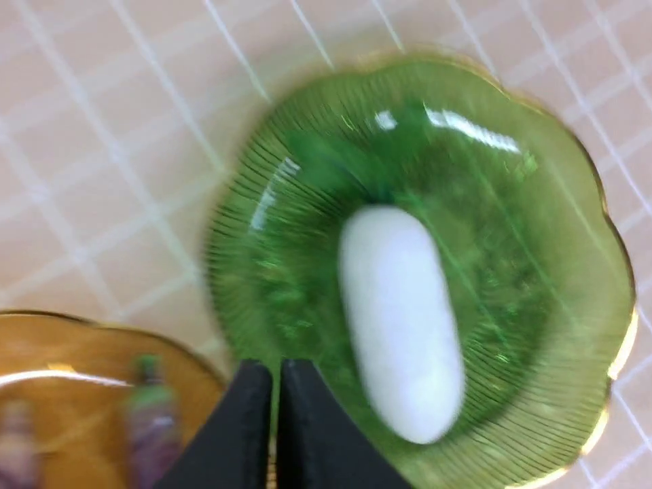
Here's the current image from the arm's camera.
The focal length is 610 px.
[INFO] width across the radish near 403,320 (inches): 2.0
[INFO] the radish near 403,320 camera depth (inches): 11.4
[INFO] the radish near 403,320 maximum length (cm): 12.0
